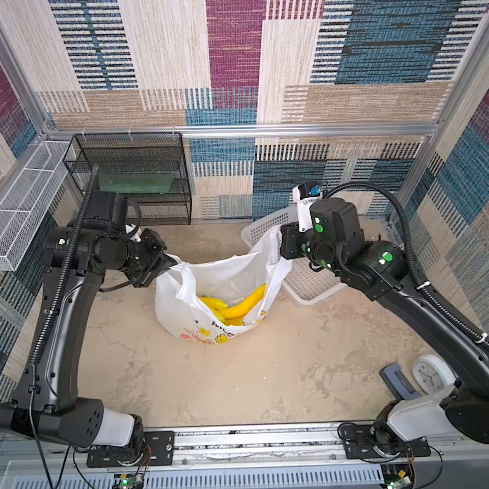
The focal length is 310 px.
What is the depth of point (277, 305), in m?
0.992
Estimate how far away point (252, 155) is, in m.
1.059
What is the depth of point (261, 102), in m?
0.912
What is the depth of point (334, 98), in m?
0.910
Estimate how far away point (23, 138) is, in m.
0.875
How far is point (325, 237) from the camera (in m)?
0.505
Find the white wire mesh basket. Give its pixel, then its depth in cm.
(0, 245), 71.3 cm
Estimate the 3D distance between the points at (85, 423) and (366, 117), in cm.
103.4
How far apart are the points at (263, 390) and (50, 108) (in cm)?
100.2
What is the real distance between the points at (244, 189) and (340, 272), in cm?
74.7
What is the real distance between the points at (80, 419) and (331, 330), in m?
0.728
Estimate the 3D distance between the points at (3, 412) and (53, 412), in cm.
5.9
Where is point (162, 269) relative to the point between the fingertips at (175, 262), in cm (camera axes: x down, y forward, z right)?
1.1, -6.2, -1.5
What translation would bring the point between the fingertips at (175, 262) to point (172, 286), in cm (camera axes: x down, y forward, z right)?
5.6, 4.5, -1.6
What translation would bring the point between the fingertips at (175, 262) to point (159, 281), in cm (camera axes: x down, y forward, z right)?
4.6, 4.8, -4.7
